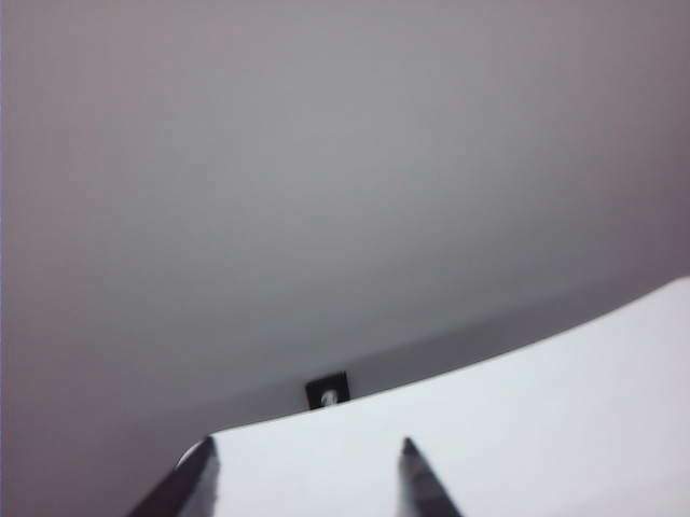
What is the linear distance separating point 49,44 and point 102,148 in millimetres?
128

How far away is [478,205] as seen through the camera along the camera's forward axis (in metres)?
0.839

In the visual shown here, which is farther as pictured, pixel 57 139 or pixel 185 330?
pixel 185 330

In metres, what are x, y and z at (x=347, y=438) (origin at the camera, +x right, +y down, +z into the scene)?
(-0.007, 0.187, 0.511)

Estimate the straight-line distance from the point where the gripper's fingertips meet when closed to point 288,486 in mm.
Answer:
421

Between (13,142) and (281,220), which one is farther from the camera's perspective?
(281,220)

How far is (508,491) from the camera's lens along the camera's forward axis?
0.440 m

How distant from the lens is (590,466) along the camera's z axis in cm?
45.0

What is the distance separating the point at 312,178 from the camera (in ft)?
2.394

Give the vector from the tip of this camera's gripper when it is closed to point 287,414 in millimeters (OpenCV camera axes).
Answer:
(-123, 268, 874)

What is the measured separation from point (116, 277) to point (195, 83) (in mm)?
308

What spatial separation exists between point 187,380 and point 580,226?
773mm

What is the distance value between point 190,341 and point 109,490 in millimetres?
394

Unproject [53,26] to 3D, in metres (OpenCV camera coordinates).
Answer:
(-0.336, -0.261, 0.546)

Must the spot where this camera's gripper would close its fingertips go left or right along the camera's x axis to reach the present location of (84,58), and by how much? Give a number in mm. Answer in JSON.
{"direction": "left", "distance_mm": 304}

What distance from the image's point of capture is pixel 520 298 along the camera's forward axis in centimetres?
98.7

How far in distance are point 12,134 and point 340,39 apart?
42.0 cm

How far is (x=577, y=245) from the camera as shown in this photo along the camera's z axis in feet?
3.121

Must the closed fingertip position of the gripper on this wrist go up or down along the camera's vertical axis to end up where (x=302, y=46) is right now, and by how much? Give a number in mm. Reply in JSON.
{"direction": "up", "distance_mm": 312}

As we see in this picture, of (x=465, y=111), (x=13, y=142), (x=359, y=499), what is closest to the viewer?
(x=359, y=499)

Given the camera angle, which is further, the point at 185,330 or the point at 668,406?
the point at 185,330

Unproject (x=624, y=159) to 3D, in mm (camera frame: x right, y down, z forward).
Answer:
(484, -179, 880)

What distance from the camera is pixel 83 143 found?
2.035ft

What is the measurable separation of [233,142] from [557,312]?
29.71 inches

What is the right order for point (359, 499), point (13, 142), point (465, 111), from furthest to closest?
point (465, 111), point (13, 142), point (359, 499)

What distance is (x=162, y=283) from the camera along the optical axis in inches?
29.53

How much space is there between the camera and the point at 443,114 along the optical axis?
2.413 feet
